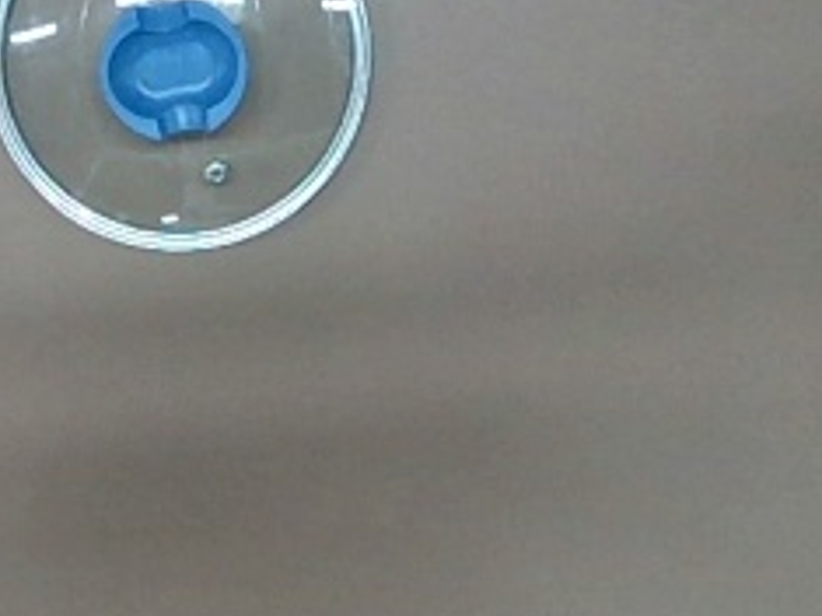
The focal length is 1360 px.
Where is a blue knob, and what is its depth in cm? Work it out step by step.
Pixel: (173, 61)
Edge pixels: (103, 70), (246, 70)
Apparent size = 246 - 103 = 143 px
Actual size ≈ 6.1 cm
Depth = focal length · actual size / apparent size = 1360 · 6.1 / 143 = 58.0 cm
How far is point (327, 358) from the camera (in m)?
0.630
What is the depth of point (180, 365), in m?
0.631
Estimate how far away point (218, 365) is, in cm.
63.1
